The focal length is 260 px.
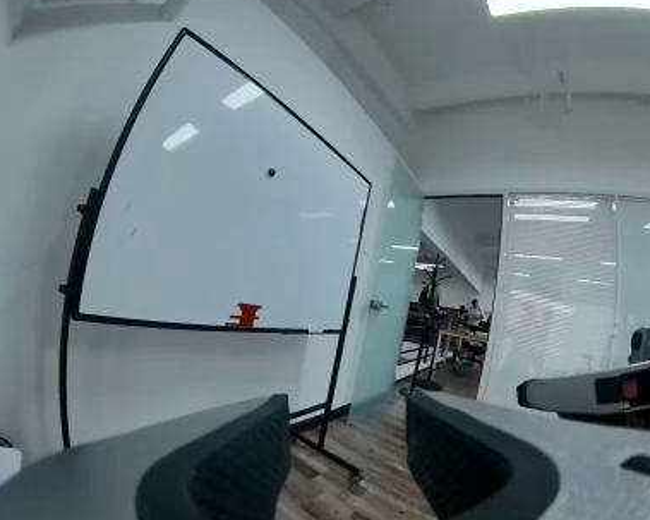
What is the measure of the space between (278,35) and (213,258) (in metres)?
1.388

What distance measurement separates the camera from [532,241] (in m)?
2.039

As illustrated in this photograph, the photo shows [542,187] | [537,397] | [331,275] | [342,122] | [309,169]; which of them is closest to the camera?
[537,397]

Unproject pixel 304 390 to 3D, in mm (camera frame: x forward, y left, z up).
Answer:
(1648, 153, -889)

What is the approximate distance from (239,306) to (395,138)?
2.517 m

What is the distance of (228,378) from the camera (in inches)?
47.86

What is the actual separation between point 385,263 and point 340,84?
149.4 cm

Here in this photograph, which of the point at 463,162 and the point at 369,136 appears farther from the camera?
the point at 463,162

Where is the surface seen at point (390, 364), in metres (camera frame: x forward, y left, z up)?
(2.445, -0.651, -1.068)

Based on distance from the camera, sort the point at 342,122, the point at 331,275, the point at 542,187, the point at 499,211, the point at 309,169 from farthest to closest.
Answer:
the point at 499,211 > the point at 542,187 > the point at 342,122 > the point at 331,275 > the point at 309,169

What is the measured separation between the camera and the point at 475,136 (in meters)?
2.584

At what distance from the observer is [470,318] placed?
3.109 meters

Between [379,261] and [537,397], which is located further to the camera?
[379,261]

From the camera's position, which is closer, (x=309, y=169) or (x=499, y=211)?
(x=309, y=169)

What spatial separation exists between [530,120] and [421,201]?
63.18 inches

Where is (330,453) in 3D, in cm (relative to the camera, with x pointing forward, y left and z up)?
(129.2, -0.8, -113.4)

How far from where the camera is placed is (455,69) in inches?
86.61

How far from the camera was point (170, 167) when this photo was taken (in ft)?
2.274

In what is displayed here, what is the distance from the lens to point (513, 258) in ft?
6.973

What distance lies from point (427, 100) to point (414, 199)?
1265mm

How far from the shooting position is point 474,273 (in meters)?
2.996

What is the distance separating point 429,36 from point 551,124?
160.7 cm

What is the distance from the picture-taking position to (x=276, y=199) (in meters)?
1.008
